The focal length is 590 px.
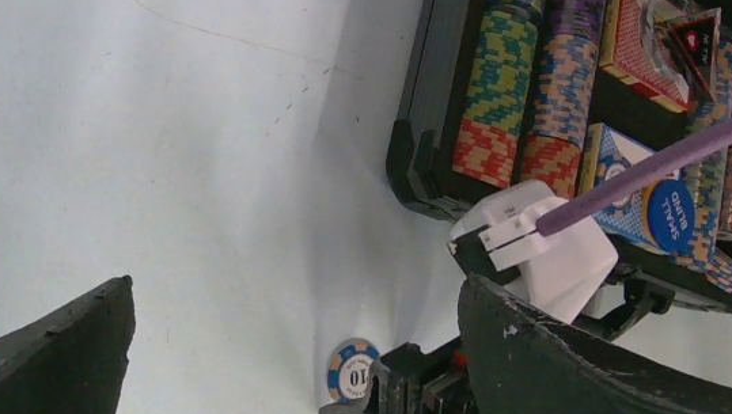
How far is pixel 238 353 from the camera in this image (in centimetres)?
31.1

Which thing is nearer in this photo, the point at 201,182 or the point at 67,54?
the point at 67,54

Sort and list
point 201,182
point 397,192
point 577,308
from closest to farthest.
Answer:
point 577,308 < point 201,182 < point 397,192

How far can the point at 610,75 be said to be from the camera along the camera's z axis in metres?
0.416

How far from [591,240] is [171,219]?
0.640 feet

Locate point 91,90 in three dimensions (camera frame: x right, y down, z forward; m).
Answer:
(-0.135, -0.057, 0.273)

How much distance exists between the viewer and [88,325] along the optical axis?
0.110 m

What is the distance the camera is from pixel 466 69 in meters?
0.341

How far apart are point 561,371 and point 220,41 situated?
27.1 centimetres

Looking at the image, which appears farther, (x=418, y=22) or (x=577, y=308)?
(x=418, y=22)

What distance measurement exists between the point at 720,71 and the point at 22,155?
474 mm

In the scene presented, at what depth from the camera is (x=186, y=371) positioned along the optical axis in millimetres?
294

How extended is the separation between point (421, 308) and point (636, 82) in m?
0.215

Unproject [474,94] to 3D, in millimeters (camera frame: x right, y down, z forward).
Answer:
(60, -64, 339)

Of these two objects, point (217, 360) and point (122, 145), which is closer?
point (122, 145)

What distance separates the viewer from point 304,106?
13.40 inches

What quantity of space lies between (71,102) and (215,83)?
0.075 meters

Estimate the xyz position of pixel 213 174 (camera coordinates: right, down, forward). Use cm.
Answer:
(-8.2, -1.8, 30.7)

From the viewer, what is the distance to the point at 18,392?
0.266 ft

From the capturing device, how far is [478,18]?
0.349m

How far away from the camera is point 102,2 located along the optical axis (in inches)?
10.93

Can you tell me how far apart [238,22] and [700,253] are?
0.354 m

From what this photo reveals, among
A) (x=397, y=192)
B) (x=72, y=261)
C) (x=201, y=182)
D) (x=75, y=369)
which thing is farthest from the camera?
(x=397, y=192)
